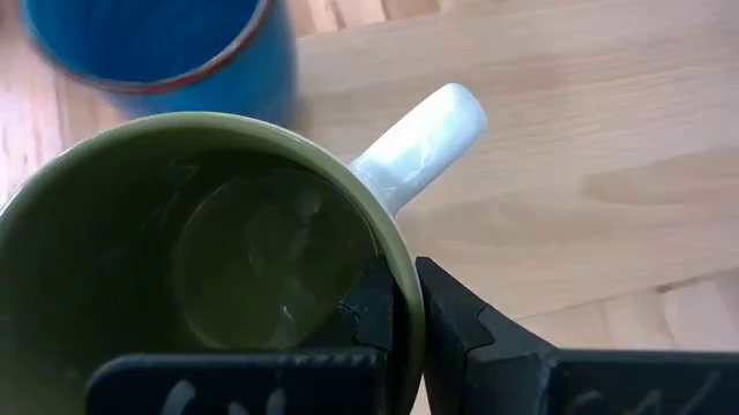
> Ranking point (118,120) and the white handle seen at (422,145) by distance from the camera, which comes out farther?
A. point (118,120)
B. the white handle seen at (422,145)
A
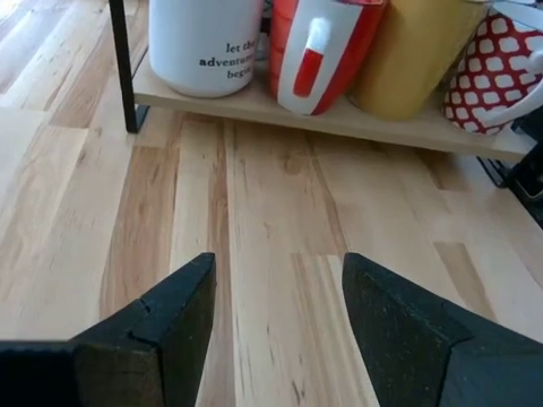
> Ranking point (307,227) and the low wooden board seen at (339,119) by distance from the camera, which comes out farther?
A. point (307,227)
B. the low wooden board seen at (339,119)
B
